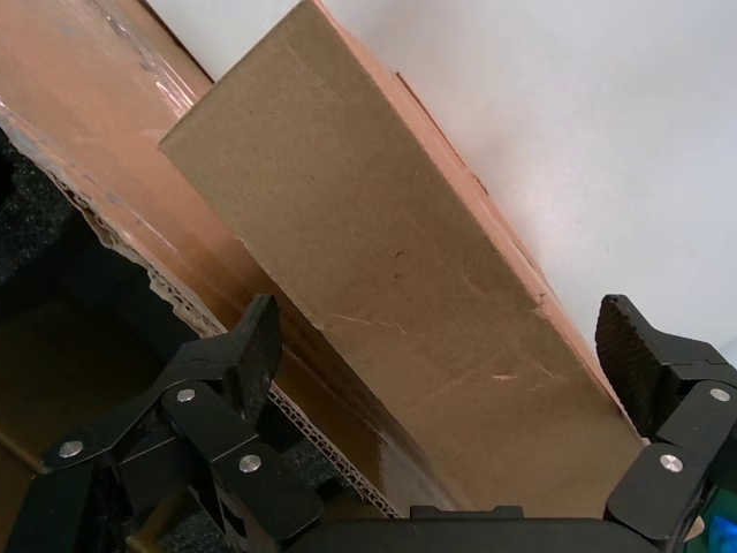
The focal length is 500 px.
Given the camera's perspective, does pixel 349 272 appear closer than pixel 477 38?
Yes

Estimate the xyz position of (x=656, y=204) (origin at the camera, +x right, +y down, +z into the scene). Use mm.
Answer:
(211, -53, 354)

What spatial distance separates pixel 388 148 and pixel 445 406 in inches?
2.85

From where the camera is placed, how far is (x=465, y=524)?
0.237ft

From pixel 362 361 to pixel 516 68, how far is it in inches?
10.34

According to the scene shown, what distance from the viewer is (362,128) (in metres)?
0.116

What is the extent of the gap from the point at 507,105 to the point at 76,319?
0.401m

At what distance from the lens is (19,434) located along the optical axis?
1.278ft

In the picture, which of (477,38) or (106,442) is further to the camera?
(477,38)

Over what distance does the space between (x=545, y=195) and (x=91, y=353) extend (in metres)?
0.410

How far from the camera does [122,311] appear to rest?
45.0 centimetres

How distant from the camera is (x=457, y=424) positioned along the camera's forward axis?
0.142 meters

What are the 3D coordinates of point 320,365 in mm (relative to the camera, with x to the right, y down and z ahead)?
(-20, 39, 219)

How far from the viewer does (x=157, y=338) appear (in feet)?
1.517

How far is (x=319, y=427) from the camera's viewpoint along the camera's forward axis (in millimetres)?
192

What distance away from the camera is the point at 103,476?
0.093m

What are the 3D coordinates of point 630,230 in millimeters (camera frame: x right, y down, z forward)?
(197, -34, 364)

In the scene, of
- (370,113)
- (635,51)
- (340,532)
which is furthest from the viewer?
(635,51)

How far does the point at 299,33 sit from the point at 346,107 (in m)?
0.018

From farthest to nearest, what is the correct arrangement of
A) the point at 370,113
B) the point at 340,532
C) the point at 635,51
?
the point at 635,51 > the point at 370,113 > the point at 340,532

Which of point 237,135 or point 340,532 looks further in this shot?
point 237,135

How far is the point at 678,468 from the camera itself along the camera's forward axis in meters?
0.080

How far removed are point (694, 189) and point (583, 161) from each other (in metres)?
0.086
